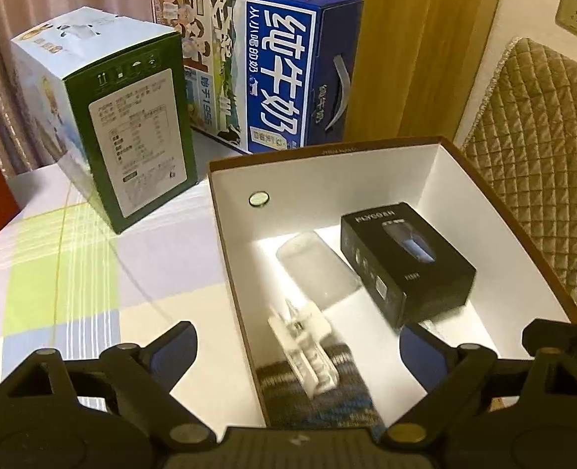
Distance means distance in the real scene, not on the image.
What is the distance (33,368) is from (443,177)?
38.5cm

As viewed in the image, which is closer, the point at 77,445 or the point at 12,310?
the point at 77,445

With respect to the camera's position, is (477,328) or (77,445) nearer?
(77,445)

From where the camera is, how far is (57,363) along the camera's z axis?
7.8 cm

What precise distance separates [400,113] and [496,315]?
0.497 metres

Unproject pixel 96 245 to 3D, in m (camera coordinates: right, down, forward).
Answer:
(-0.219, 0.012, 0.385)

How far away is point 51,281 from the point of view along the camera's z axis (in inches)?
13.71

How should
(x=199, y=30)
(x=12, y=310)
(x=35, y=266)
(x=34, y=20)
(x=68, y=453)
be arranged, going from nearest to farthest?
1. (x=68, y=453)
2. (x=12, y=310)
3. (x=35, y=266)
4. (x=199, y=30)
5. (x=34, y=20)

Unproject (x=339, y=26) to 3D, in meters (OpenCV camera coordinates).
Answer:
(0.051, -0.213, 0.335)

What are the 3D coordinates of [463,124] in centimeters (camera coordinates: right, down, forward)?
(41.2, -26.0, 78.0)

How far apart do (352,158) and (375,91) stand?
1.153ft

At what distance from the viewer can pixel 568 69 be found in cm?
44.9

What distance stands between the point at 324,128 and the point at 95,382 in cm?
38.6

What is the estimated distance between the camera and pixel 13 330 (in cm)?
30.4

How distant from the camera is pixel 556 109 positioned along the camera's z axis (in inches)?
19.47

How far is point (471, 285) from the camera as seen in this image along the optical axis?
30.1 cm

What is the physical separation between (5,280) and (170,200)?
231 millimetres

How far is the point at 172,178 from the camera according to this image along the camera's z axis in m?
0.416

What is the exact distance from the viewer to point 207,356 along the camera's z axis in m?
0.314

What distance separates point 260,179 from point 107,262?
0.636 ft

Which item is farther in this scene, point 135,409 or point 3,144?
point 3,144

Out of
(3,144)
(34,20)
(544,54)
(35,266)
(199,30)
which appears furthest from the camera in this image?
(3,144)

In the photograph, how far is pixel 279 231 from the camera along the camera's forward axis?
393 millimetres
